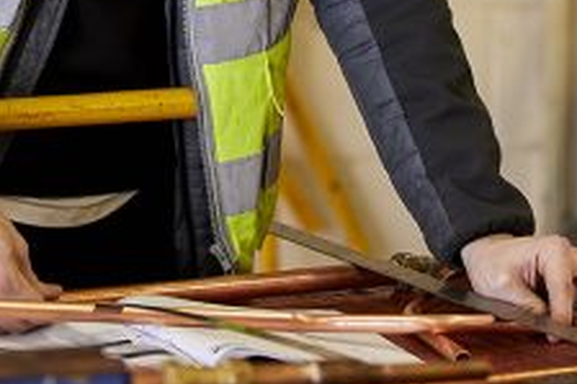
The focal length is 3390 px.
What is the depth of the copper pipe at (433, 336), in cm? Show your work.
Edge pixels: (408, 303), (466, 360)
Physical span ≈ 7.9 cm
Span in pixels = √((466 − 408)² + (360 − 303)²) = 81 px
Distance = focal length × physical span ÷ span in pixels = 3390 × 7.9 ÷ 81 = 330.6 cm
